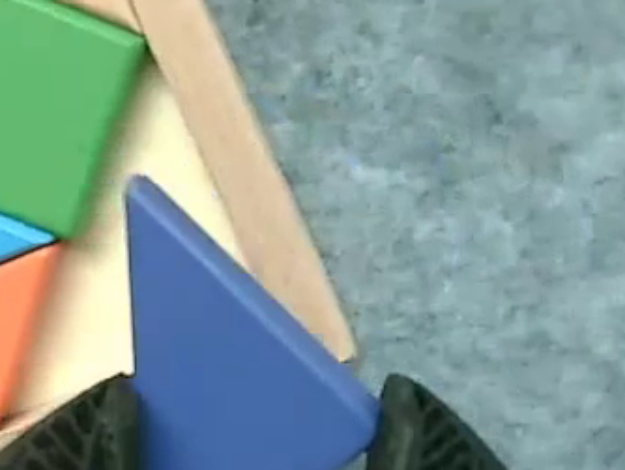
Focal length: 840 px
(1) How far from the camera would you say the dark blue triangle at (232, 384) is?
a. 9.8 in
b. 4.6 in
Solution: b
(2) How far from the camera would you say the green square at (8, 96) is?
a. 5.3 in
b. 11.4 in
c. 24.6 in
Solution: a
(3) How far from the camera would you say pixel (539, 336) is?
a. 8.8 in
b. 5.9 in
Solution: b
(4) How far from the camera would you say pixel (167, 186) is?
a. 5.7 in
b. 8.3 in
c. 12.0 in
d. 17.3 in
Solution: a
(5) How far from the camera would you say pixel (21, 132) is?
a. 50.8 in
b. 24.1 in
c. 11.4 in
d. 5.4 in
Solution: d
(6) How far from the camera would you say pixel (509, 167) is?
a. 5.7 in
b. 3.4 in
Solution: a
